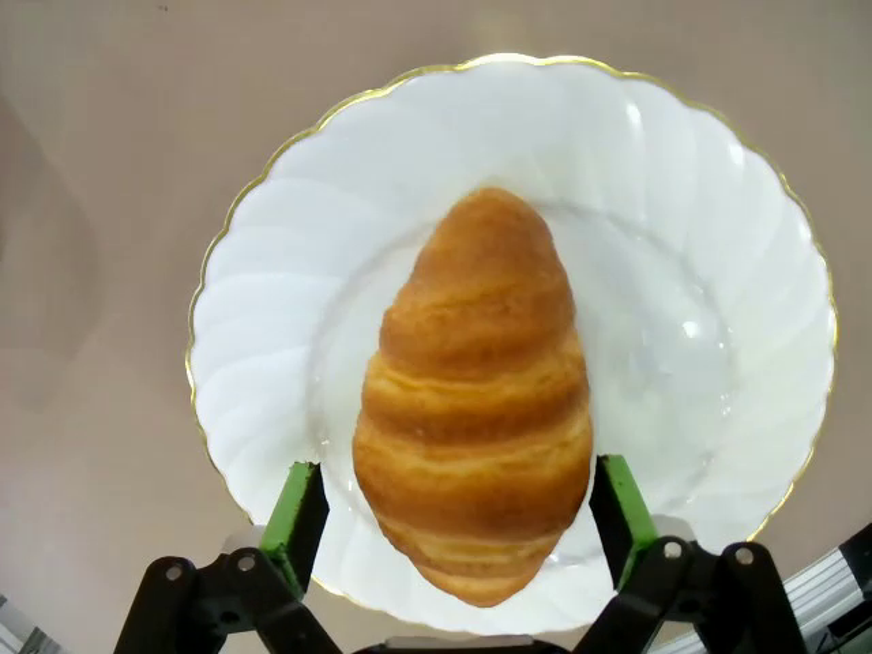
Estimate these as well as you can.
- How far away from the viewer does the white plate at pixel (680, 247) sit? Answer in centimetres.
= 12.1
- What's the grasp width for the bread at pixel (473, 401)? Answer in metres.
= 0.061
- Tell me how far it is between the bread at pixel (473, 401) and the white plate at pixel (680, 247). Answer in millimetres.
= 71
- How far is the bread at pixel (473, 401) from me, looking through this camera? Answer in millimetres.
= 113
